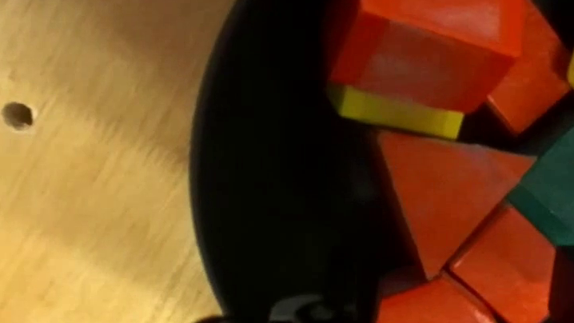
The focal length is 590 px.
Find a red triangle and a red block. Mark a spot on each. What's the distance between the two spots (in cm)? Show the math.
Red triangle: at (454, 177), depth ≈ 16.8 cm
Red block: at (425, 13), depth ≈ 12.9 cm
Offset in the image plane ≈ 3.5 cm
Depth offset = 16.8 − 12.9 = 3.9 cm
Straight-line distance = √(offset in the image plane² + depth offset²) = √(3.5² + 3.9²) = 5.2 cm
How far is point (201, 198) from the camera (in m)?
0.142
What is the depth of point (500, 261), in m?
0.178
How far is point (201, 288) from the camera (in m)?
0.225
